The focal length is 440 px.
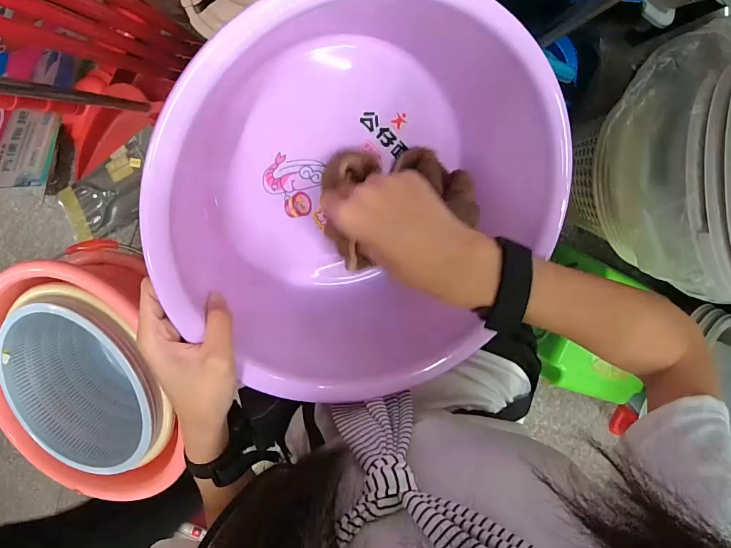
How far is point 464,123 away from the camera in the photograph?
1.263ft

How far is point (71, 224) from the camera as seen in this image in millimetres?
741

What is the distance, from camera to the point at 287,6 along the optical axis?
0.657 ft

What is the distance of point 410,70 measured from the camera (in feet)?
1.152

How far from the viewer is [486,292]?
0.928 feet

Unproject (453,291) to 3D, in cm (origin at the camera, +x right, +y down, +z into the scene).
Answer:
(5.9, 1.2, 29.0)

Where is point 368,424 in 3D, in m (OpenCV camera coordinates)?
(0.007, 0.120, 0.335)

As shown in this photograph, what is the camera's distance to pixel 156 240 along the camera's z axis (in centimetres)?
23.9

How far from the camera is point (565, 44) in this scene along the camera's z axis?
2.194ft

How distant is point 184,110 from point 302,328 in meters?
0.219

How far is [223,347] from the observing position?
27.6 cm

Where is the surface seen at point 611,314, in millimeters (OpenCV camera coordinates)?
(184, 36, 287)

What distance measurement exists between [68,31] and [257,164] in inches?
11.55

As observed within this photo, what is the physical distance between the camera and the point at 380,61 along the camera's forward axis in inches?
13.31
